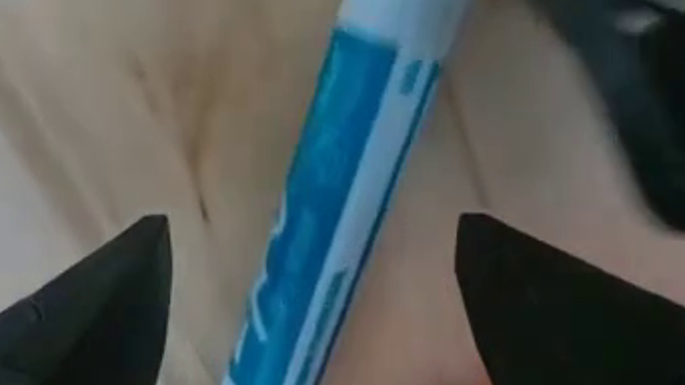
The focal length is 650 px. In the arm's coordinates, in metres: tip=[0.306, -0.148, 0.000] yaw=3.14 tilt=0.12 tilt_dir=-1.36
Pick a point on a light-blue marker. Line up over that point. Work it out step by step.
Light-blue marker: at (335, 193)
Where the gripper would land: (315, 233)
Gap right in the image ~ 0.002 m
Gap up in the image ~ 0.009 m
Image right, in the arm's axes = (cos(yaw), sin(yaw)) = (cos(3.14), sin(3.14)) = (-1.000, 0.002)
Image up, in the arm's axes = (-sin(yaw), cos(yaw)) = (-0.002, -1.000)
Move = gap right * image right + gap up * image up = 0.002 * (-1.000, 0.002) + 0.009 * (-0.002, -1.000) = (-0.002, -0.009) m
New position = tip + move = (0.306, -0.148) + (-0.002, -0.009) = (0.304, -0.157) m
Distance to move = sqrt((-0.002)**2 + (-0.009)**2) = 0.009 m
Lined up already (within 0.02 m)? 0.009 < 0.02, so yes
